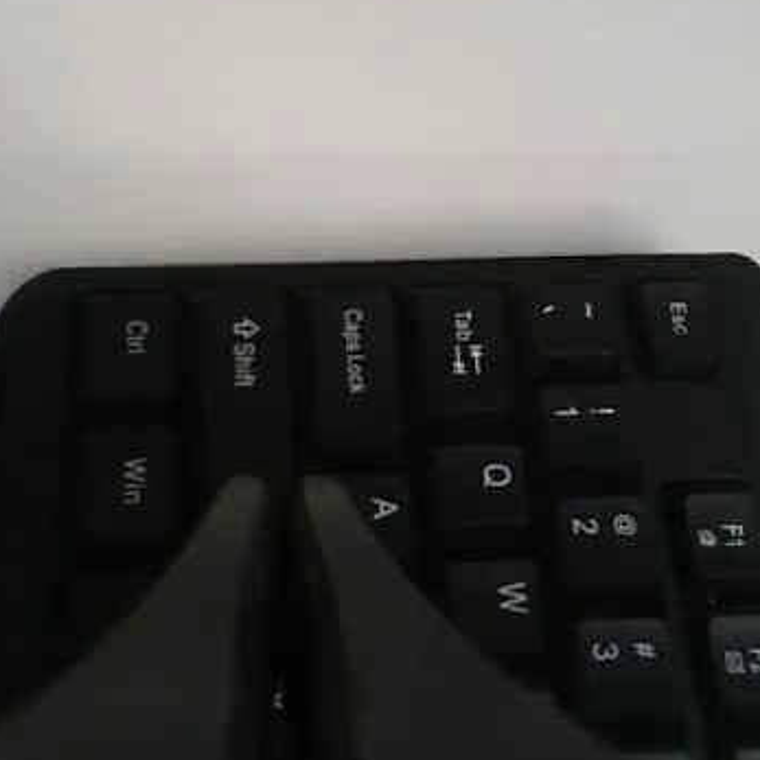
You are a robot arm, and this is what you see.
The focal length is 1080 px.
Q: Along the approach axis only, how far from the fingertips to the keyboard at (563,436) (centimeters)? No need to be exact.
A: That'd be 6 cm.
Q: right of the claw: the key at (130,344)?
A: no
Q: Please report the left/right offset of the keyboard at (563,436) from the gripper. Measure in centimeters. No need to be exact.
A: About 5 cm right, I think.
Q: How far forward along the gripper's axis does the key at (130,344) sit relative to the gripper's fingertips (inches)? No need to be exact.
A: Still 3 in.
